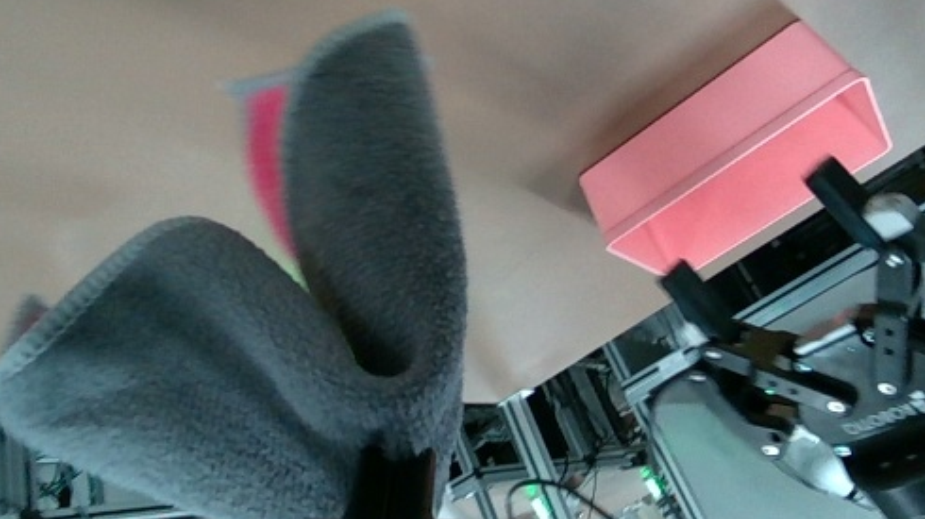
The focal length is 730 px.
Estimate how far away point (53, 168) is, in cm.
58.7
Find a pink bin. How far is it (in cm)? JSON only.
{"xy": [706, 204], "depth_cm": 96.0}
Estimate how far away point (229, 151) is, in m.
0.64
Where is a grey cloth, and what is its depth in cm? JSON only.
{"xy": [216, 389], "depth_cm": 16.8}
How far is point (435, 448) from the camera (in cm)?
15.9
